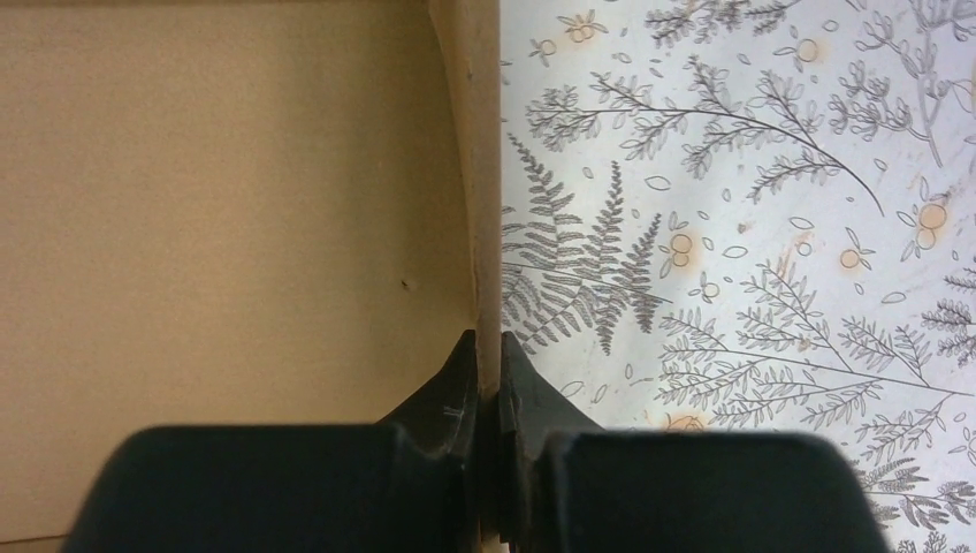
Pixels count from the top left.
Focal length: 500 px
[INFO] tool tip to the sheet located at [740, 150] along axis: 9 centimetres
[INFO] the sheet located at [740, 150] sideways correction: right: 10 centimetres
